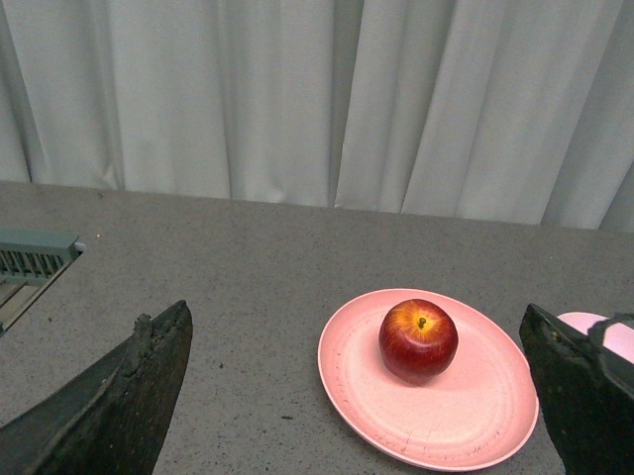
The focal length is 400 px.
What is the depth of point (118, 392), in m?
0.068
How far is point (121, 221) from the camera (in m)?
0.665
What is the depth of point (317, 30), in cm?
58.3
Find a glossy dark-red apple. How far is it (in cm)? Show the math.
Pixel: (417, 333)
Edges: (394, 374), (439, 307)
Apparent span = √((439 − 394)² + (374 − 307)²) = 81 px
Actual span ≈ 8.3 cm
Depth = focal length × actual span ÷ apparent span = 400 × 8.3 ÷ 81 = 41.0 cm
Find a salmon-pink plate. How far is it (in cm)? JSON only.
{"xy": [466, 421], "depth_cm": 38.2}
